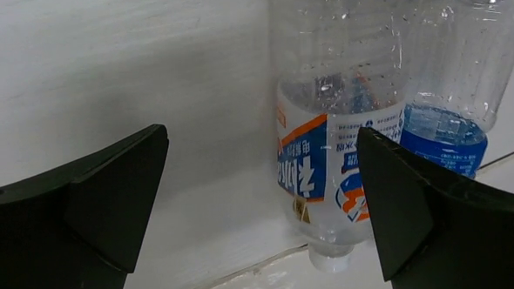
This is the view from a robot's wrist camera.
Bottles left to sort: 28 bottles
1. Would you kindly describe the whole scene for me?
Two clear plastic bottles with colourful labels are on the right side of the view, next to a pale, plain surface. Dark gripper jaws reach in from the left and right edges. The lighting is rather dim.
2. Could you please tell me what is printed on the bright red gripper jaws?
The jaws are black, not red.
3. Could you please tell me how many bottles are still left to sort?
There are 28 bottles left to sort.
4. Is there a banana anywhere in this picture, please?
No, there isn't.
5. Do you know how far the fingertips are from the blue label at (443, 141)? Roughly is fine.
13 centimetres.
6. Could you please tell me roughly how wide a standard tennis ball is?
A standard tennis ball is about 6.7 centimetres in diameter.
